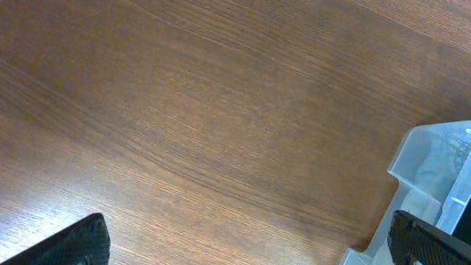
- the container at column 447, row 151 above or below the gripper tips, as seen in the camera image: above
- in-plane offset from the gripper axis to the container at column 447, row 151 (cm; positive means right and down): [+19.1, +7.3]
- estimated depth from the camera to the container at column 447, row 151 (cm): 27.9
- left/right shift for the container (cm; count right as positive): +19.1
